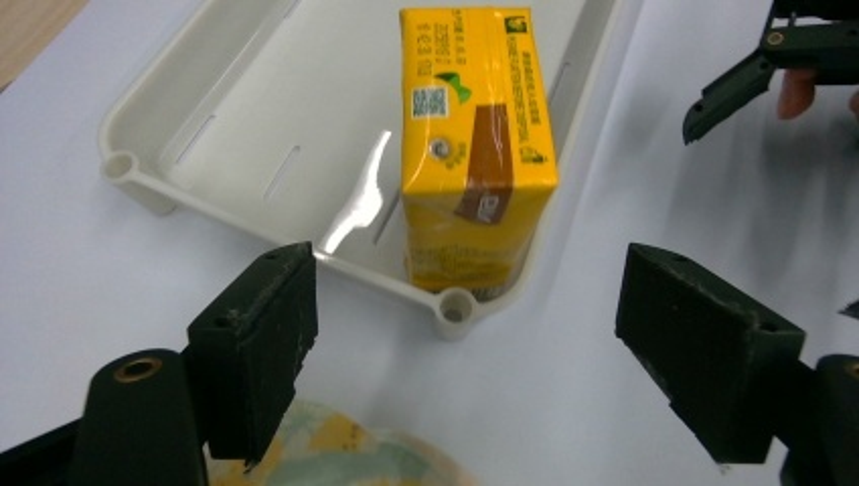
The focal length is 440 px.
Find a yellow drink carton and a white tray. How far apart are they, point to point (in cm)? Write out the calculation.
Yellow drink carton: pixel (479, 183), depth ≈ 11.3 cm
White tray: pixel (252, 126), depth ≈ 25.0 cm
Difference across the image ≈ 12.5 cm
Depth difference = 25.0 − 11.3 = 13.7 cm
Distance = √(difference across the image² + depth difference²) = √(12.5² + 13.7²) = 18.5 cm
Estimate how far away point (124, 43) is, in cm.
27.6
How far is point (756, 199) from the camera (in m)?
0.232
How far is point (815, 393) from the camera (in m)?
0.062
